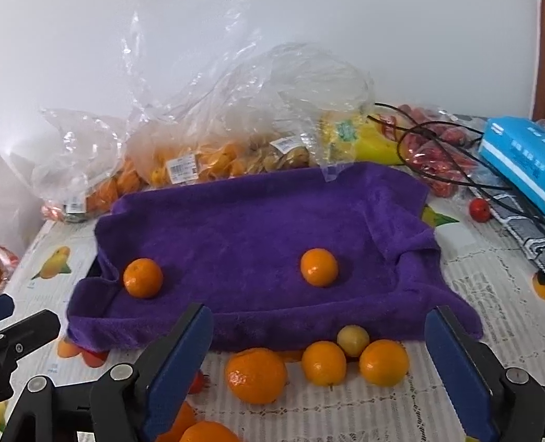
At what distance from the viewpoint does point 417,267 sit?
0.234 m

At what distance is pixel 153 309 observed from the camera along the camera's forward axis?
0.295 meters

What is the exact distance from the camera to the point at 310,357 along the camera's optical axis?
0.684 ft

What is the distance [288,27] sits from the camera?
1.417 ft

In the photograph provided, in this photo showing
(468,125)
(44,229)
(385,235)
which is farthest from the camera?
(44,229)

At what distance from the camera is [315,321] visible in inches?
8.86

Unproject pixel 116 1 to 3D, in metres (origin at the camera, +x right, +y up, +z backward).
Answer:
(-0.276, 0.360, -0.397)

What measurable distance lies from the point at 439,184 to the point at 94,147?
0.435 meters

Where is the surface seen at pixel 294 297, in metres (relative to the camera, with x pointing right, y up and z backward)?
(0.018, -0.067, -0.276)

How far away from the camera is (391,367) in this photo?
189mm

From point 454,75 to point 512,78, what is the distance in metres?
0.131

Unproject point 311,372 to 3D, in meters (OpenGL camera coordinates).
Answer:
(0.025, -0.105, -0.204)

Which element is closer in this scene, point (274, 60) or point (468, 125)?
point (274, 60)

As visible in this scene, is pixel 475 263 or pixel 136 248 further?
pixel 136 248

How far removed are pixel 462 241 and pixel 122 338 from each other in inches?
13.30

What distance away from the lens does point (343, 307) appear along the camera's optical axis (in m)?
0.221

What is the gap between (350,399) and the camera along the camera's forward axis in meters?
0.198

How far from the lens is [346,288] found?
272 mm

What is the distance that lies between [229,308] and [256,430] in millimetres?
115

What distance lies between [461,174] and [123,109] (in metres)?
0.556

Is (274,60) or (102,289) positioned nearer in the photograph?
(274,60)

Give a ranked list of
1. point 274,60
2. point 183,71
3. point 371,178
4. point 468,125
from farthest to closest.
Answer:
point 468,125 > point 371,178 > point 183,71 > point 274,60

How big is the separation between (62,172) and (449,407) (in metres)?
0.528
